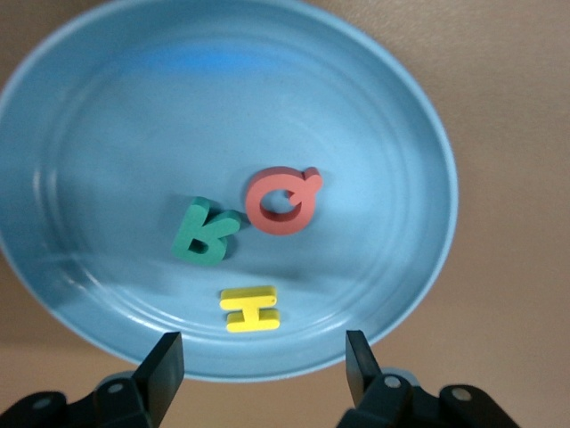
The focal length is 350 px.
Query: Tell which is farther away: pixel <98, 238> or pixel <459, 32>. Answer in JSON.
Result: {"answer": "pixel <98, 238>"}
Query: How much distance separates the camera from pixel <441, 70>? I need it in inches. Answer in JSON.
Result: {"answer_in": 5.5}
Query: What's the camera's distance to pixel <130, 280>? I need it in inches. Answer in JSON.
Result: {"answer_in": 7.2}
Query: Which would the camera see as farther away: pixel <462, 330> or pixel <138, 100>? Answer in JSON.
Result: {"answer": "pixel <462, 330>"}
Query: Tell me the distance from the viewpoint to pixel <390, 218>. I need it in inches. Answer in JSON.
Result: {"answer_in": 6.6}
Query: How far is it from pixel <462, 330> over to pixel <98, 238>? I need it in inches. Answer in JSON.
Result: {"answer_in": 8.8}
